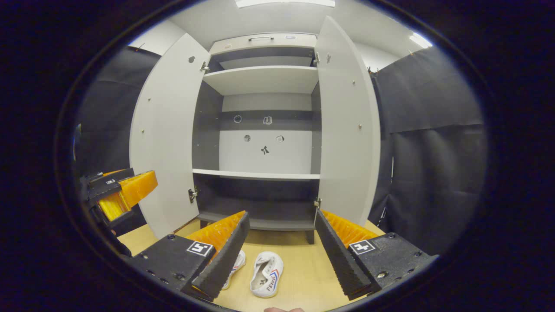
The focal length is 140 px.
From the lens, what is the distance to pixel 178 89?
0.31 meters

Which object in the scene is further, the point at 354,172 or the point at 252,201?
the point at 252,201

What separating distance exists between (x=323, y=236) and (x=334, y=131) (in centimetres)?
27.8

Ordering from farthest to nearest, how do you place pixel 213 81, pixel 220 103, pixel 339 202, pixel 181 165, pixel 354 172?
1. pixel 220 103
2. pixel 213 81
3. pixel 181 165
4. pixel 339 202
5. pixel 354 172

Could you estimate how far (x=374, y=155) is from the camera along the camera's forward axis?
0.534 feet

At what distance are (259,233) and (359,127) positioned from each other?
592 mm

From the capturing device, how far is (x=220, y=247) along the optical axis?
75 millimetres

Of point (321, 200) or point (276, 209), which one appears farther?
point (276, 209)

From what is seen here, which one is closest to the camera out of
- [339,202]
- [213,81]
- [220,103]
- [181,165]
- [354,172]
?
[354,172]

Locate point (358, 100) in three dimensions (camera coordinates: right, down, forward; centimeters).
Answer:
(13.9, -11.5, 18.8)

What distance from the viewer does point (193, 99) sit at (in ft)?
1.32

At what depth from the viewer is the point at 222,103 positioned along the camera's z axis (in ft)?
2.27

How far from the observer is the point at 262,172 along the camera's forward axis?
2.353ft

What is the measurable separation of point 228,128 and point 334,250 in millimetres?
751

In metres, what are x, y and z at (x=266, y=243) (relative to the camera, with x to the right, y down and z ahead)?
(-0.045, 0.385, 0.462)

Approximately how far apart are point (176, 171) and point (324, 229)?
1.471ft

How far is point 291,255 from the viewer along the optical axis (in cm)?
38.8

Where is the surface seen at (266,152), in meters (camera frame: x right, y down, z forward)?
(-0.059, -0.039, 0.707)

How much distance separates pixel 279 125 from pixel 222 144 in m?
0.33

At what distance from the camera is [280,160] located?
2.314 ft

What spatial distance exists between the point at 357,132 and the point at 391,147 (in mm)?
1002

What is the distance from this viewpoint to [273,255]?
0.38m
